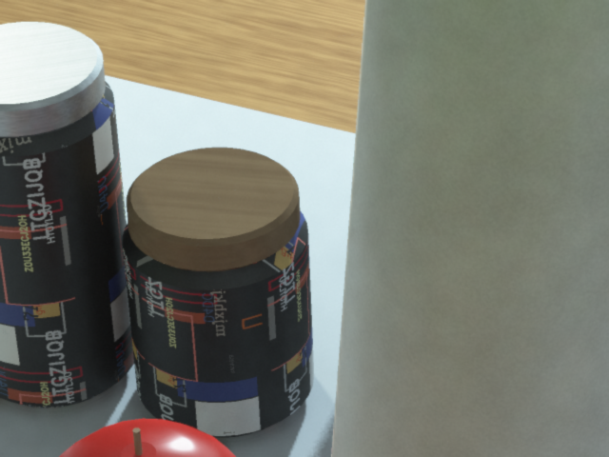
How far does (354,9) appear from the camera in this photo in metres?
2.690

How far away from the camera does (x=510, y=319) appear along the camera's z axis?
48.2 cm

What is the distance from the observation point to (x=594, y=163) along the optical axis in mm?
461

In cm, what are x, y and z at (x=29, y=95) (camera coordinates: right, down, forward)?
(-10.2, -4.9, 81.2)

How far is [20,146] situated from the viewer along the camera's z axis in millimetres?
817

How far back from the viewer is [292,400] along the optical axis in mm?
872

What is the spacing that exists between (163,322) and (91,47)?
0.108 meters

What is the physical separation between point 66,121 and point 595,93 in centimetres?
39.6

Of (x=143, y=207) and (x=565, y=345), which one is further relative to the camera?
(x=143, y=207)

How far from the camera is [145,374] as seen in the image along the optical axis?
0.869 meters

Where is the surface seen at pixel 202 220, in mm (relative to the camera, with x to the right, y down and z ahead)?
(-38, -3, 827)

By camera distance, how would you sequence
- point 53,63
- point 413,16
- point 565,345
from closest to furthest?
point 413,16, point 565,345, point 53,63

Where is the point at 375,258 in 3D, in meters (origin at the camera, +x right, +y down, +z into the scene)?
(0.016, 0.007, 0.495)

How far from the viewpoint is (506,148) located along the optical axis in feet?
1.504

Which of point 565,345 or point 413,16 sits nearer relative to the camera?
point 413,16

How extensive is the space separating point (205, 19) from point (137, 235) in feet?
6.125

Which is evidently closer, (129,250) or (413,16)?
(413,16)

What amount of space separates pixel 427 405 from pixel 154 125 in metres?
0.580

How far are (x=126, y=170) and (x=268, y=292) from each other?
0.218 m

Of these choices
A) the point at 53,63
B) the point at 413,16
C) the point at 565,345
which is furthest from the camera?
the point at 53,63

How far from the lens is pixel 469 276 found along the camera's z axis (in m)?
0.478

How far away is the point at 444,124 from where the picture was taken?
18.16 inches

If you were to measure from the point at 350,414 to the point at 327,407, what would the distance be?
361mm
